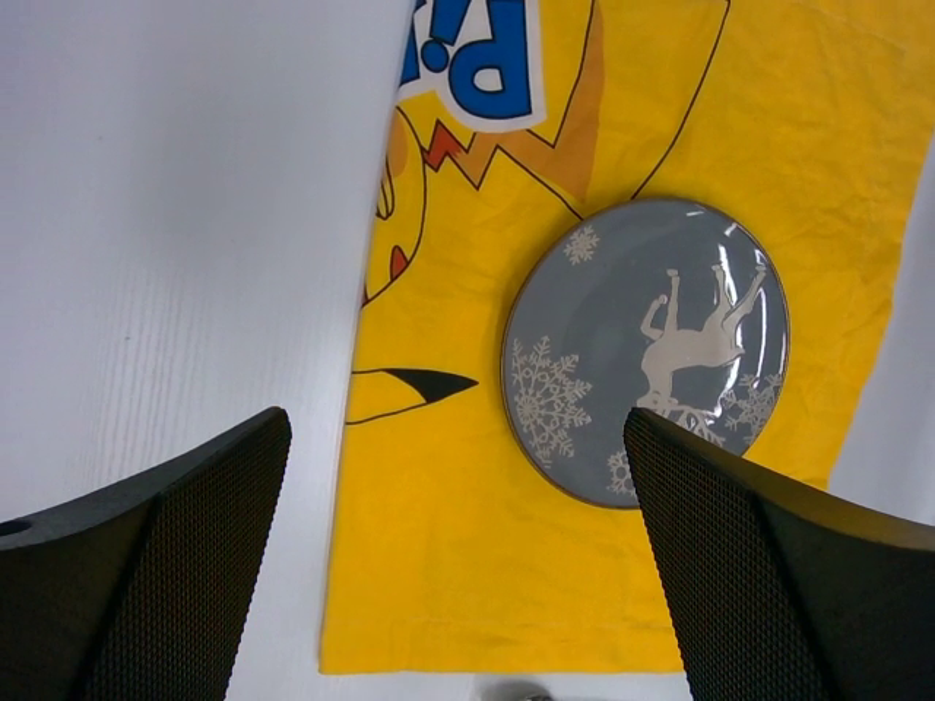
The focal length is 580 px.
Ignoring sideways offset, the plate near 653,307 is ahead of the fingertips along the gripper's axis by 7.5 in.
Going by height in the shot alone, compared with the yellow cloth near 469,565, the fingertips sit higher.
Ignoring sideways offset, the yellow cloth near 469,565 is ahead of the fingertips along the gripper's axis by 2.4 in.
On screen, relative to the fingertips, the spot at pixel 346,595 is lower.
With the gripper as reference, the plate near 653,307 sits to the right.
